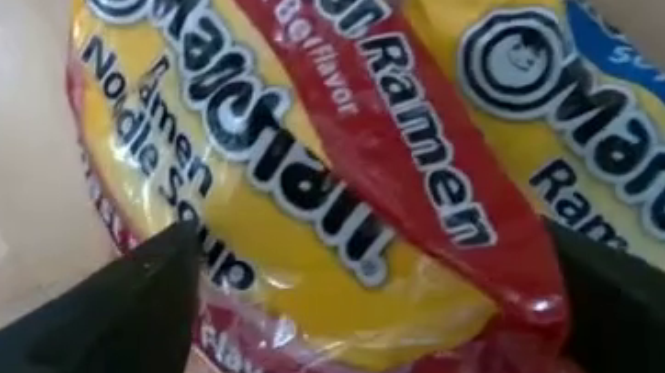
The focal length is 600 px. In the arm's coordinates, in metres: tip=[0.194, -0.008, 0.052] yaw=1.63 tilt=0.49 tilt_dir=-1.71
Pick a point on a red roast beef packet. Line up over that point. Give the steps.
Red roast beef packet: at (313, 225)
Going straight down, the gripper lands at: (353, 254)
Offset right in the image ≈ -0.002 m
Offset up in the image ≈ 0.009 m
Image right, in the arm's axes = (cos(yaw), sin(yaw)) = (cos(1.63), sin(1.63)) = (-0.059, 0.998)
Image up, in the arm's axes = (-sin(yaw), cos(yaw)) = (-0.998, -0.059)
Move = offset right · image right + offset up · image up = -0.002 · (-0.059, 0.998) + 0.009 · (-0.998, -0.059) = (-0.009, -0.003) m
New position = tip + move = (0.194, -0.008) + (-0.009, -0.003) = (0.185, -0.011) m
Length of the move = √((-0.009)² + (-0.003)²) = 0.009 m
Lined up already (within 0.02 m)? 0.009 < 0.02, so yes
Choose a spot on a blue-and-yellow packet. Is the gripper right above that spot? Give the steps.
Blue-and-yellow packet: at (625, 188)
Going straight down, the gripper lands at: (353, 254)
Offset right in the image ≈ 0.044 m
Offset up in the image ≈ 0.009 m
Image right, in the arm's axes = (cos(yaw), sin(yaw)) = (cos(1.63), sin(1.63)) = (-0.059, 0.998)
Image up, in the arm's axes = (-sin(yaw), cos(yaw)) = (-0.998, -0.059)
Move = offset right · image right + offset up · image up = 0.044 · (-0.059, 0.998) + 0.009 · (-0.998, -0.059) = (-0.012, 0.043) m
New position = tip + move = (0.194, -0.008) + (-0.012, 0.043) = (0.182, 0.035) m
Length of the move = √((-0.012)² + 0.043²) = 0.045 m
Lined up (within 0.02 m)? 0.045 ≥ 0.02, so no
